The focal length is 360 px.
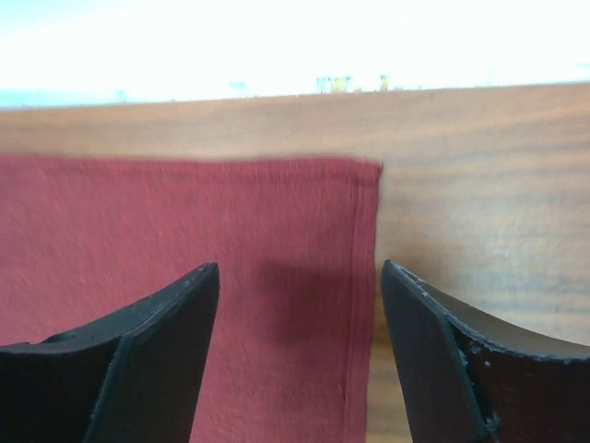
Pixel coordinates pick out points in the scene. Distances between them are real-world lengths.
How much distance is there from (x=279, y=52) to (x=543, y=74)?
119mm

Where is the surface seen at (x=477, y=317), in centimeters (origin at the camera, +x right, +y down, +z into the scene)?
(4.3, 2.2, 8.8)

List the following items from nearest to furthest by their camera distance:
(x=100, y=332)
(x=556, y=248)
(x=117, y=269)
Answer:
1. (x=100, y=332)
2. (x=556, y=248)
3. (x=117, y=269)

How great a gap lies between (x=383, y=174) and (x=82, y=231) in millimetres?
167

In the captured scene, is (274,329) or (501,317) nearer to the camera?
(501,317)

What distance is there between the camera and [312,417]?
16.8cm

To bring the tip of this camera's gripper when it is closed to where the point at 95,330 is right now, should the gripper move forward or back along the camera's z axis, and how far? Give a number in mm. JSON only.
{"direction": "back", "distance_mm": 70}

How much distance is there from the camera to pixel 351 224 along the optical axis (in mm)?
166

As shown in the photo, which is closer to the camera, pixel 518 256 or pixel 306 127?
pixel 518 256

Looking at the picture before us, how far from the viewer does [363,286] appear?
164 mm

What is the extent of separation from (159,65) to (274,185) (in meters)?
0.10

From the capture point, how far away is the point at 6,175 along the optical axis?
0.22 metres

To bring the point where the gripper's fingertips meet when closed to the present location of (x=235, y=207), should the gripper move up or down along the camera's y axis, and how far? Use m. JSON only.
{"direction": "up", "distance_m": 0.028}

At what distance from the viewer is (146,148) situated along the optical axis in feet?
0.64

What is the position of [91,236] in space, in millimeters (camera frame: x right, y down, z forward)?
(-118, 5, 201)

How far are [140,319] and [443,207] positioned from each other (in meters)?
0.13

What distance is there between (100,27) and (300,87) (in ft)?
0.41

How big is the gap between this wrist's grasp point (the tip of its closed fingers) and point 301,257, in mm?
22

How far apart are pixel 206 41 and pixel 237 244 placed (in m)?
0.11

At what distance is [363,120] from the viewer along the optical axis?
0.17 metres

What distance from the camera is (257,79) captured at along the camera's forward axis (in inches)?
7.23

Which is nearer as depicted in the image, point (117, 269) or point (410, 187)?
point (410, 187)

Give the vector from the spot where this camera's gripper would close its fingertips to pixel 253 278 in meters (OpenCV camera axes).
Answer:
(-0.023, 0.007, 0.027)

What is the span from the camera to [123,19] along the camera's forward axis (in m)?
0.20

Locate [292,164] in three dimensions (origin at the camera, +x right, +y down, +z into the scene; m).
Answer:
(-0.005, -0.030, 0.174)

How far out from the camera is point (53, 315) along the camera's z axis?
0.21 metres

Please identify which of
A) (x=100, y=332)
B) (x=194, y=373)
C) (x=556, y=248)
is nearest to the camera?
(x=100, y=332)
